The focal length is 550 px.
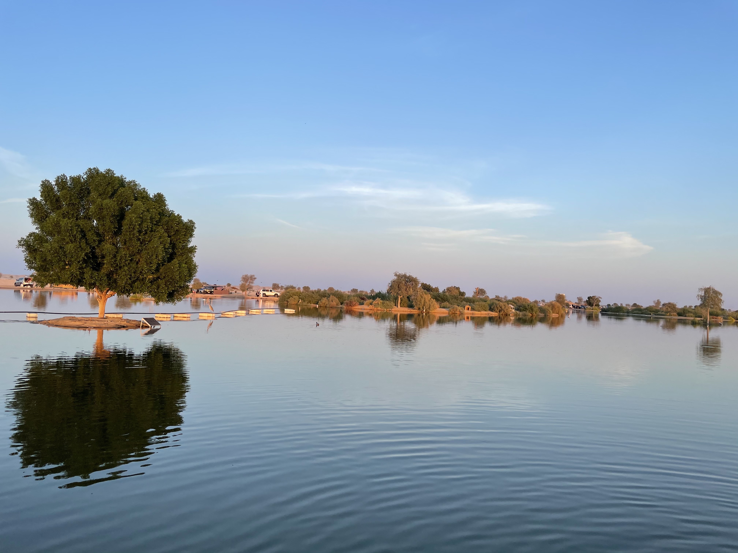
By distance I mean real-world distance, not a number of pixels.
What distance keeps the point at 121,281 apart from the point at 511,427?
2971 cm

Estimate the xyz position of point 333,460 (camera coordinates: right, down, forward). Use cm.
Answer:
(-69, 360, 1080)

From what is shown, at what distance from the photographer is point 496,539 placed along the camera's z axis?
7.43m

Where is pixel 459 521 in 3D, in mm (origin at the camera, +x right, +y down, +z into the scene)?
(1314, 3554, 7984)

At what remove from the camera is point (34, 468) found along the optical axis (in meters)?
9.27

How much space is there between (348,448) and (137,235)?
29.5 m

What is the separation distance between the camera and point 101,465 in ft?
31.8

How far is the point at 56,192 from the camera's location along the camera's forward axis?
123ft

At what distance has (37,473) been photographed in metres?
9.06

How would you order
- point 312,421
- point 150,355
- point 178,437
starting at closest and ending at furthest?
point 178,437, point 312,421, point 150,355

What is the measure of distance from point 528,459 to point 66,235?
32.9 meters

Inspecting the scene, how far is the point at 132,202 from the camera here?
124 feet

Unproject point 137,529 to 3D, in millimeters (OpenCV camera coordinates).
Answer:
(-3007, 3292, 7156)

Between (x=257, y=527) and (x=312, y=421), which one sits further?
(x=312, y=421)

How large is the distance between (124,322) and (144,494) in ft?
112

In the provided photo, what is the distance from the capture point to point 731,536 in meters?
7.84

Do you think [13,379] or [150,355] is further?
[150,355]

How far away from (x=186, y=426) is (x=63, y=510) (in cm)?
519

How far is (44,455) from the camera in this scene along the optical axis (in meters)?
10.0

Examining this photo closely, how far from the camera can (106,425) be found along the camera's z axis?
12320mm

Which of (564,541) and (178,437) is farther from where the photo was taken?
(178,437)

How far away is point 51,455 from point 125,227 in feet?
93.3

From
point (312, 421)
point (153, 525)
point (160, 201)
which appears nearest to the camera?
point (153, 525)
